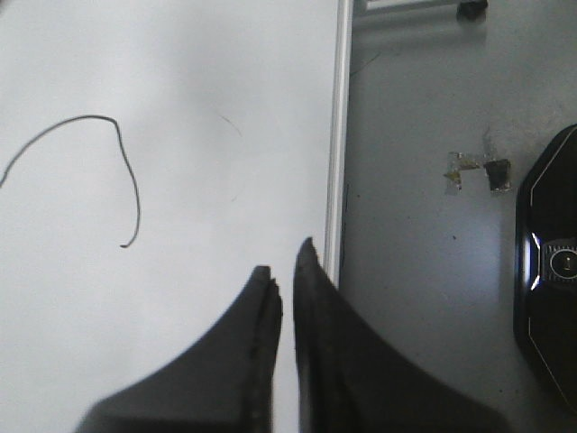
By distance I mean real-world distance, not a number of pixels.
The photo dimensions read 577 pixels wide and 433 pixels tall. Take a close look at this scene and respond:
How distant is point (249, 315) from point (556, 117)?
1053 mm

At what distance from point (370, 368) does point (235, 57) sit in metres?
0.318

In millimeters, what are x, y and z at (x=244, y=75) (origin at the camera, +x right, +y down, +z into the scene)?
(-36, -97, 356)

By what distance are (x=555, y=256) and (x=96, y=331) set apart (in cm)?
75.8

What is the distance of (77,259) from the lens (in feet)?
0.914

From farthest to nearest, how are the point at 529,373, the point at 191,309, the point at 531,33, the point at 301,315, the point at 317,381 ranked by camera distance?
the point at 531,33 → the point at 529,373 → the point at 191,309 → the point at 301,315 → the point at 317,381

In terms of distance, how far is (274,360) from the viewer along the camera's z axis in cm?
10.7

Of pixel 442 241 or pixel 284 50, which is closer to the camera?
pixel 284 50

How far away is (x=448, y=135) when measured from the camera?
1.034 meters

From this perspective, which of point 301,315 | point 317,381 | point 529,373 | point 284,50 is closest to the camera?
point 317,381

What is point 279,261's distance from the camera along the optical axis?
14.45 inches

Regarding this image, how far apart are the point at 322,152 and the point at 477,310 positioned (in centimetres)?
73.2

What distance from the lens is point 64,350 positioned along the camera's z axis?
27.2cm

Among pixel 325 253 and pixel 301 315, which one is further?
pixel 325 253

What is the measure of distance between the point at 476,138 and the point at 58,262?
946 mm

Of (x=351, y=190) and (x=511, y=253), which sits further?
(x=351, y=190)

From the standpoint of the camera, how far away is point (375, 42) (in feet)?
3.724

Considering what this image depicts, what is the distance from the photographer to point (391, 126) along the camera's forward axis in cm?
108.6

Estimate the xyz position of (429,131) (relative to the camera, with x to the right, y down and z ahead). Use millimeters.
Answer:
(333, -155, 1052)

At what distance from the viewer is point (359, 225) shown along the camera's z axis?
1081 mm

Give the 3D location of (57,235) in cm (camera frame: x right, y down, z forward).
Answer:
(-14.2, 2.4, 27.3)

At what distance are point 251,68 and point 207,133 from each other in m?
0.069

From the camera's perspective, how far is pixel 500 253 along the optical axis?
959 mm
